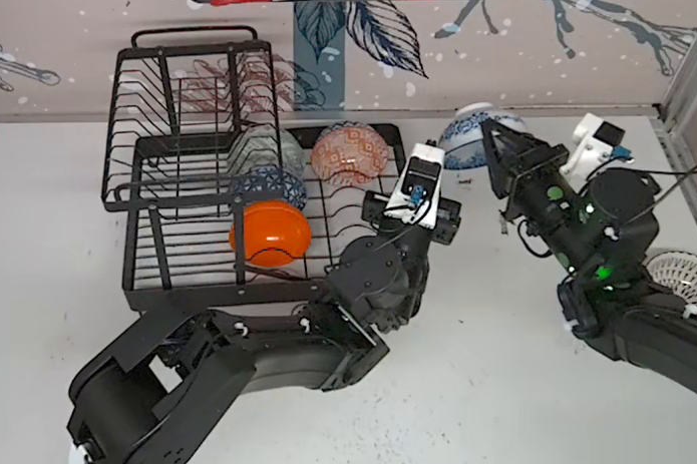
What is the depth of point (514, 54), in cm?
122.8
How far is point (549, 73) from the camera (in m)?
1.25
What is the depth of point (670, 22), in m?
1.16
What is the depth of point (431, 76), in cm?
125.3
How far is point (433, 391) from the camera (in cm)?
92.3
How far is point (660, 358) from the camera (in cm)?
61.6
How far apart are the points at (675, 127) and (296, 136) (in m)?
0.69
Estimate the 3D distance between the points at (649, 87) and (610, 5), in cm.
19.0
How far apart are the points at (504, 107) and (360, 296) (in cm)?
76.0
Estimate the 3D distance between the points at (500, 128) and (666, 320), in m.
0.29
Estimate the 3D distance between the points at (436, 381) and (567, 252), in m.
0.29
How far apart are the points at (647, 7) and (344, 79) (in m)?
0.49
